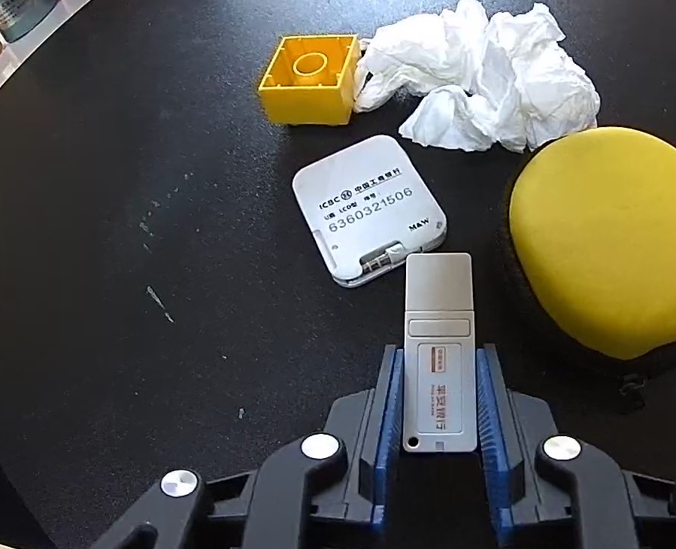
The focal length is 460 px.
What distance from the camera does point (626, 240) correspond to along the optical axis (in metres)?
0.101

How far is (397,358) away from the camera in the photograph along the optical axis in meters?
0.116

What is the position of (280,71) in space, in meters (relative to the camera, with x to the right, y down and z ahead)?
(-0.024, -0.076, 0.163)

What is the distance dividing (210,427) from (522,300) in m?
0.099

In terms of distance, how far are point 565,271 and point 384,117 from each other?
0.096 m

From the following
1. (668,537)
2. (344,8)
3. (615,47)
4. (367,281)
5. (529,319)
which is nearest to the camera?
(668,537)

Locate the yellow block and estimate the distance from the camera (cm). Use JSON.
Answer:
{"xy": [309, 80], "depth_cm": 15.8}

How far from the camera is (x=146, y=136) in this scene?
19.4cm

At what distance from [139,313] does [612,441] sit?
158mm

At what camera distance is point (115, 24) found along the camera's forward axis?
0.838ft

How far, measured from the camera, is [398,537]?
0.111 meters

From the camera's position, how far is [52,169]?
0.666ft

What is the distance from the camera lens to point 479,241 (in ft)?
0.460

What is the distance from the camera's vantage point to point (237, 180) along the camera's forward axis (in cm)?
17.0

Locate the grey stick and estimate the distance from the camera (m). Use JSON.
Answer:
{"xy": [441, 354], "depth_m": 0.119}

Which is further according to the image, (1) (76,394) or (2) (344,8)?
(2) (344,8)

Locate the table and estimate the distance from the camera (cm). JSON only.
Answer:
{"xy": [136, 362], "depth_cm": 14.9}

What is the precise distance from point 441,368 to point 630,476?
0.192 ft

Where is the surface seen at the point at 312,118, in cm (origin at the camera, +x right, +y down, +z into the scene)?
(-1.1, -5.7, 16.4)

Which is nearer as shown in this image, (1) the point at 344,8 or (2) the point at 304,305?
(2) the point at 304,305
